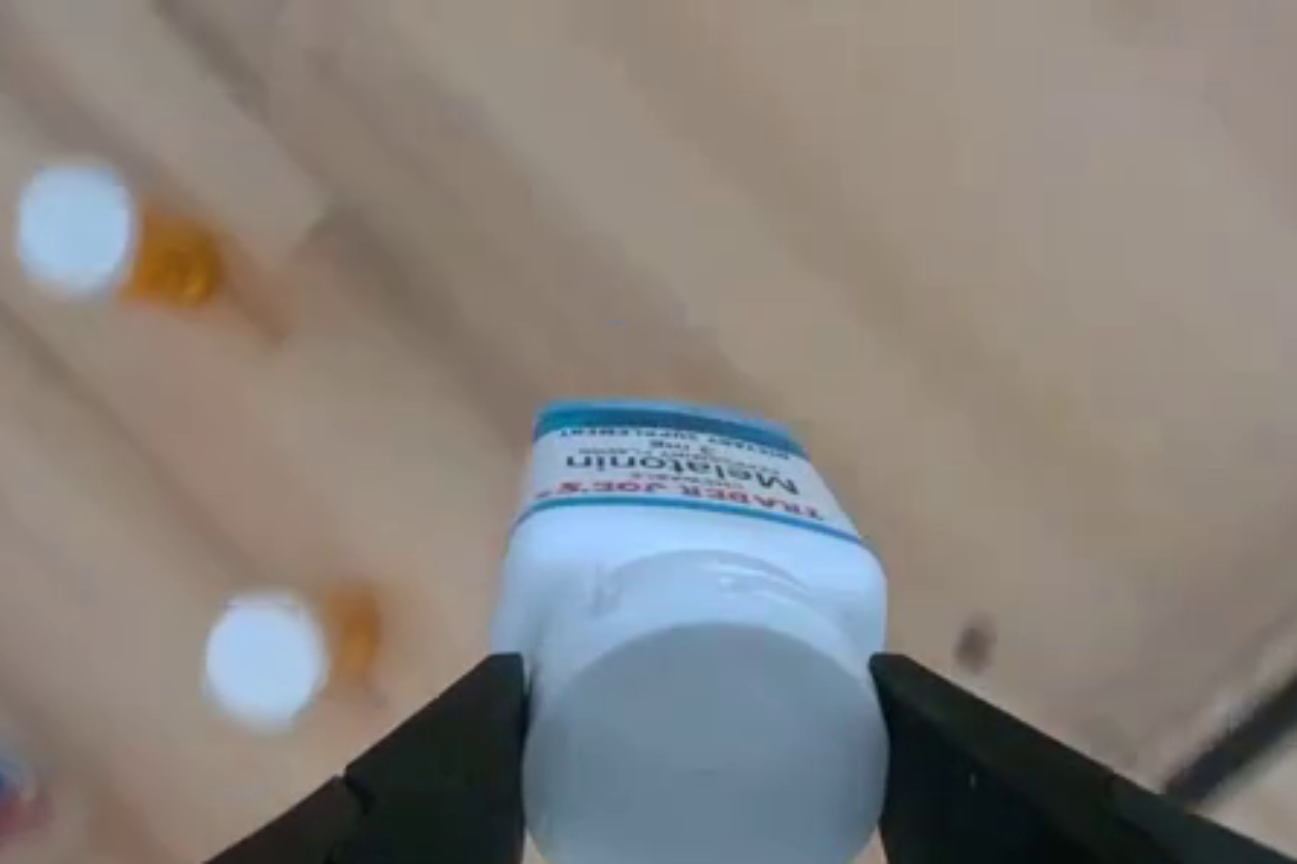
**Question:** Horizontally in the camera view, the space between the white-capped white bottle near (693, 577) and the white cap near (79, 213) lies on which side of the white cap near (79, 213), right or left?
[A] left [B] right
**Answer:** B

**Question:** In a per-half count of items, which half's total, right or left, does the white cap near (79, 213) not add to?
[A] left [B] right
**Answer:** B

**Question:** If depth keying removed only the more distant of the white-capped white bottle near (693, 577) and the white cap near (79, 213), would the white cap near (79, 213) stay in the picture?
[A] yes [B] no
**Answer:** B

**Question:** If the photo were rotated 90 degrees clockwise, which would be further right: the white-capped white bottle near (693, 577) or the white cap near (79, 213)?
[A] the white-capped white bottle [B] the white cap
**Answer:** B

**Question:** Would the white-capped white bottle near (693, 577) need a longer hook than the white cap near (79, 213) to pull it in to the camera?
[A] yes [B] no
**Answer:** B

